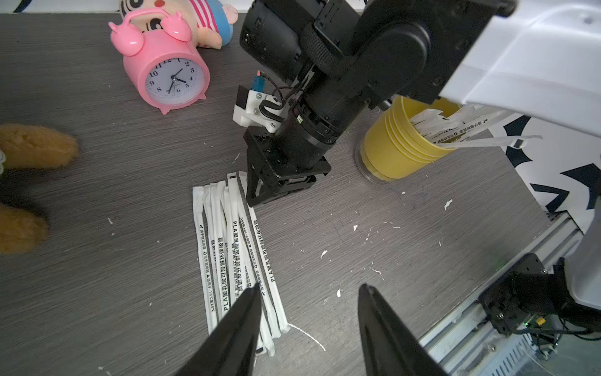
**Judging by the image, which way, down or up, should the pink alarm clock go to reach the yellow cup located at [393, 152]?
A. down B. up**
A

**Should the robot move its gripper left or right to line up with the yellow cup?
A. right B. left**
A

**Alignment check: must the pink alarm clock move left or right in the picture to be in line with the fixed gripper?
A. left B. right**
B

